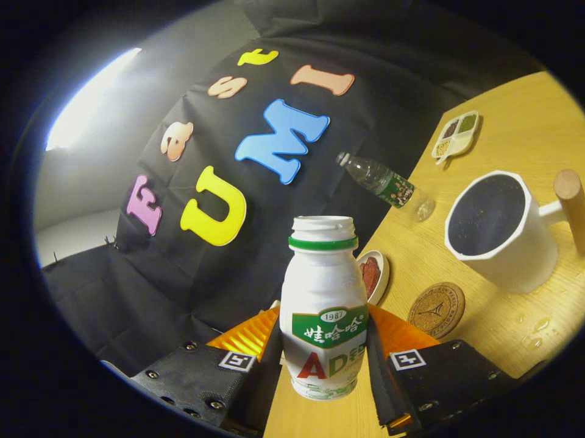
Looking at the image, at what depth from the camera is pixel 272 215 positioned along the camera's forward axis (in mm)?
792

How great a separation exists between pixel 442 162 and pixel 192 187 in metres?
1.001

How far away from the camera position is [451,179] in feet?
1.186

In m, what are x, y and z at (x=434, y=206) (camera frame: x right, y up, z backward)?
(0.310, 0.036, -0.361)

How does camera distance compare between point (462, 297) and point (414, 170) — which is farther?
point (414, 170)

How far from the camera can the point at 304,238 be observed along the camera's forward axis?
100mm

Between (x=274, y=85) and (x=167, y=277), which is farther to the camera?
(x=167, y=277)

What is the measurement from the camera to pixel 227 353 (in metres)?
0.068

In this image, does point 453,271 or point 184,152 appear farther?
point 184,152

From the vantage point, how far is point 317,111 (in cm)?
70.6

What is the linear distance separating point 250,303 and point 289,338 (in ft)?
2.771

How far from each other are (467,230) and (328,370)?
0.560ft

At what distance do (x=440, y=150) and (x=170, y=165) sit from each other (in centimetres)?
118.8

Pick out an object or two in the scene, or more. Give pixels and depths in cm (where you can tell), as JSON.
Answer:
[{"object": "round cork coaster", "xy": [437, 309], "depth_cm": 17.7}, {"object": "white cup", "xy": [502, 234]}, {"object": "small white dish", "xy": [373, 276]}, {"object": "clear plastic water bottle", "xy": [386, 183]}, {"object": "small white bottle", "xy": [323, 305], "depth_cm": 9.1}, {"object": "wooden table", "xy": [517, 139]}]

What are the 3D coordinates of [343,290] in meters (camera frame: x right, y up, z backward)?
(0.025, -0.042, -0.094)

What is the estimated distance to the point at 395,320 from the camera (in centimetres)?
9.5

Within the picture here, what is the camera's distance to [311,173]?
74.6 cm

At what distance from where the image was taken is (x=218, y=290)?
2.819 feet
